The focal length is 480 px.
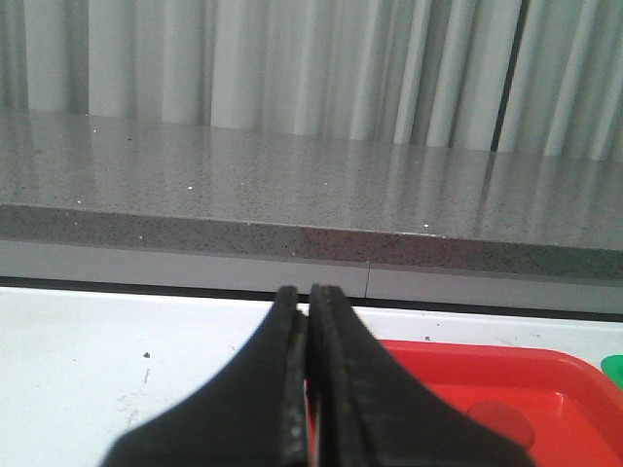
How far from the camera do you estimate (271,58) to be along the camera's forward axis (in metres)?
1.12

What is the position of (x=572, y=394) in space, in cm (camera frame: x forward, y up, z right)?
(42.3, -16.1, 22.9)

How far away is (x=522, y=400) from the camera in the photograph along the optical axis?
1.381ft

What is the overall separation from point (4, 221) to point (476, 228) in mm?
528

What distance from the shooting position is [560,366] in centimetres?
43.5

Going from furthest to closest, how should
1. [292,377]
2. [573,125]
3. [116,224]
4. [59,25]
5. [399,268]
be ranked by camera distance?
[573,125]
[59,25]
[399,268]
[116,224]
[292,377]

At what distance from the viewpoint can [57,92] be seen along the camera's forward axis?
3.630 feet

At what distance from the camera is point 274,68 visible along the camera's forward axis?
3.691 feet

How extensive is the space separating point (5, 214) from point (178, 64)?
2.232 feet

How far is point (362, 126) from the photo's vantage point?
1.14 meters

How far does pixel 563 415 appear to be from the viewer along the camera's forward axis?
40.6cm

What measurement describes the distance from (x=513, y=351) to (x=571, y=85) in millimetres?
913

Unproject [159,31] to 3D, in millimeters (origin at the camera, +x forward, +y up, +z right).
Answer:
(1080, 405, -344)

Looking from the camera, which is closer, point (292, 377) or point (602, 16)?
point (292, 377)

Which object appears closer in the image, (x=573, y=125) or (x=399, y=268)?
(x=399, y=268)

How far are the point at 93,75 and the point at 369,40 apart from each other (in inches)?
24.56

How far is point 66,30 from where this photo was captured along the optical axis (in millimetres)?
1085

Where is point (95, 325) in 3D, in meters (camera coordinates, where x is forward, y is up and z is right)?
(0.476, -0.112, -0.214)

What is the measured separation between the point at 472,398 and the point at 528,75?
3.058 feet

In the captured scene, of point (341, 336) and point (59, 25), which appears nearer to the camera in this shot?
point (341, 336)

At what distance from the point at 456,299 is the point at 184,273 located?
0.32 m

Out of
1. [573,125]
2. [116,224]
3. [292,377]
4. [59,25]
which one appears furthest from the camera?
[573,125]

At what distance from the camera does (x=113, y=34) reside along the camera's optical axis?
106.0cm
